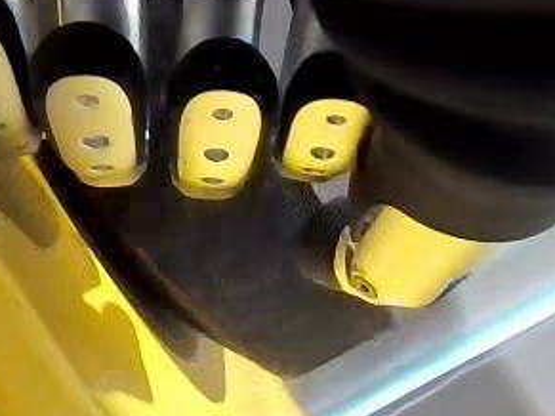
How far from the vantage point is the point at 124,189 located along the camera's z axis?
12.5cm

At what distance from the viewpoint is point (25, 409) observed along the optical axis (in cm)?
8.4

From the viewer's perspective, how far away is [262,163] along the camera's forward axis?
0.11 meters

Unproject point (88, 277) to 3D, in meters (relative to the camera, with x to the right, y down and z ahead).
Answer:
(-0.037, 0.014, 0.111)

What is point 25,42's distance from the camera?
0.301ft

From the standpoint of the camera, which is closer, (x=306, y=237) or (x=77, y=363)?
(x=77, y=363)

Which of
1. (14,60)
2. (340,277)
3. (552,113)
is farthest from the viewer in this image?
(340,277)

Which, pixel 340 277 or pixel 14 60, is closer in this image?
pixel 14 60

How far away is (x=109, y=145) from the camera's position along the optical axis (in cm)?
10.3

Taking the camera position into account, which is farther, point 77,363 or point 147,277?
point 147,277

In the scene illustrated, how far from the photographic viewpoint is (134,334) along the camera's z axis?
0.386ft

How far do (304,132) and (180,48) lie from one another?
0.03m

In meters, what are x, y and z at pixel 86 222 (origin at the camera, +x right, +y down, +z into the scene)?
(-0.042, 0.003, 0.123)

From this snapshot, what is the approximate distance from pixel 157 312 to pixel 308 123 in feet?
0.20

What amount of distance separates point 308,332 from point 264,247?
0.088ft

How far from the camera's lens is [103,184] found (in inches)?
4.40

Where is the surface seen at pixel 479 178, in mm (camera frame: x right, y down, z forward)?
(24, -4, 72)

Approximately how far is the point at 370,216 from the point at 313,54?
1.14 inches

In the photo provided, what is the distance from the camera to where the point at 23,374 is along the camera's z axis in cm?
8.5

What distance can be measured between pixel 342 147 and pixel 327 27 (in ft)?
0.10

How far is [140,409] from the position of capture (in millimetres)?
109

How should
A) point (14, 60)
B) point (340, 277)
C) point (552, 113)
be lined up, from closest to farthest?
point (552, 113) → point (14, 60) → point (340, 277)
